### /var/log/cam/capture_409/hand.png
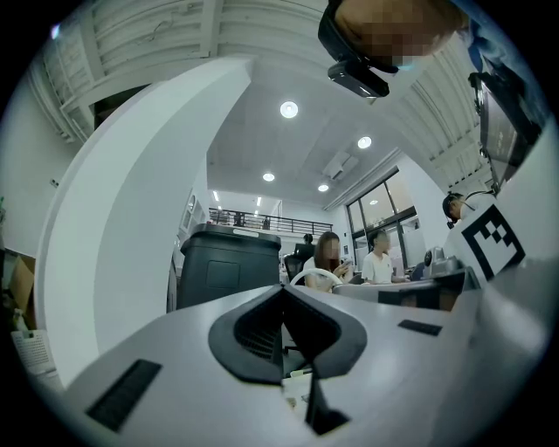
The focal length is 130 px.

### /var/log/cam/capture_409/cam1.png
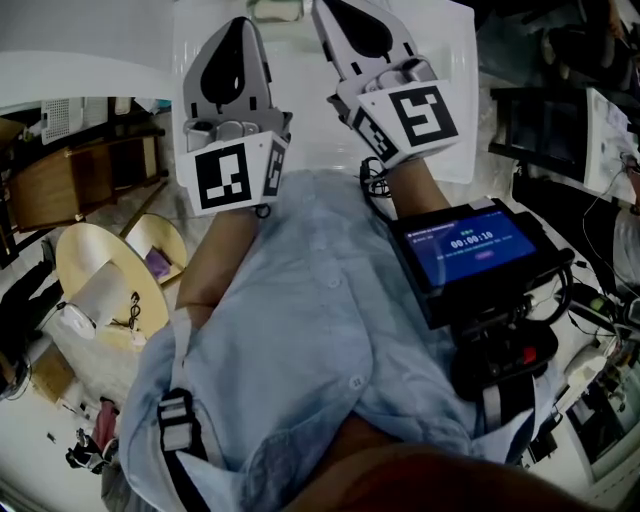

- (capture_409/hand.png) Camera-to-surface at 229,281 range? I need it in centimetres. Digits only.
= 58.4
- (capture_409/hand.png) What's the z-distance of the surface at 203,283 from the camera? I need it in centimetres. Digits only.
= 50.8
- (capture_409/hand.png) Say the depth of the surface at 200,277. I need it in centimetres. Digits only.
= 51.6
